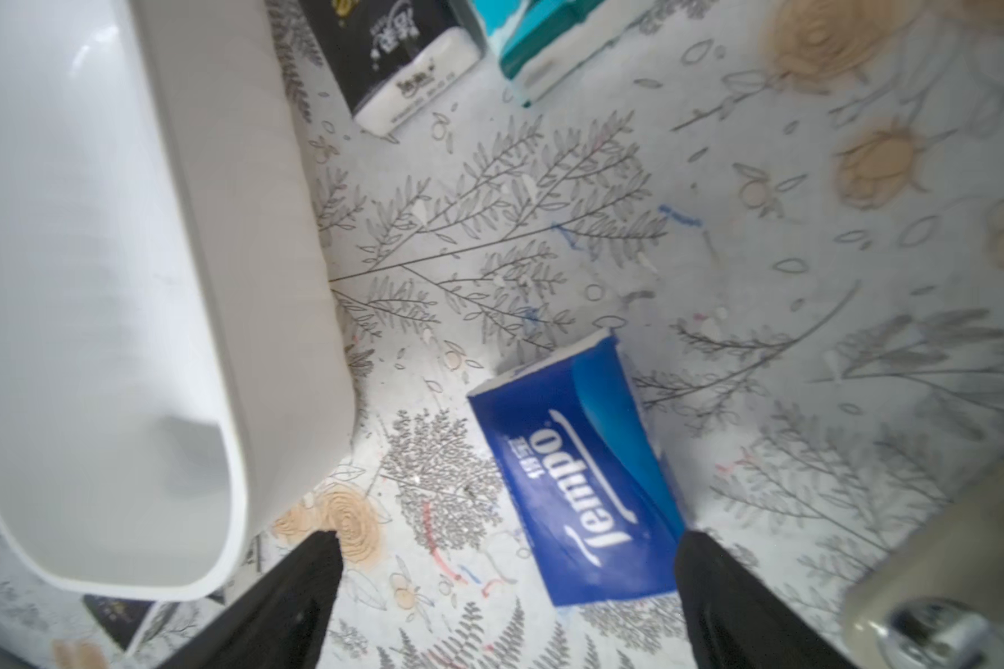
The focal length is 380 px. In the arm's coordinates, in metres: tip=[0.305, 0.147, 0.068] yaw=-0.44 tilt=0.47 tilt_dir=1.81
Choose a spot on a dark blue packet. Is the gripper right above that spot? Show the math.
Dark blue packet: at (581, 472)
Going straight down, the gripper lands at: (535, 500)
Offset right in the image ≈ 0.014 m
Offset up in the image ≈ 0.010 m
Image right, in the arm's axes = (cos(yaw), sin(yaw)) = (cos(-0.44), sin(-0.44)) = (0.905, -0.426)
Image up, in the arm's axes = (-sin(yaw), cos(yaw)) = (0.426, 0.905)
Move = offset right × image right + offset up × image up = 0.014 × (0.905, -0.426) + 0.010 × (0.426, 0.905) = (0.017, 0.003) m
Goal = tip + move = (0.305, 0.147) + (0.017, 0.003) = (0.322, 0.150) m
Distance to move = √(0.017² + 0.003²) = 0.017 m
Lined up (within 0.02 m)? 0.017 < 0.02, so yes
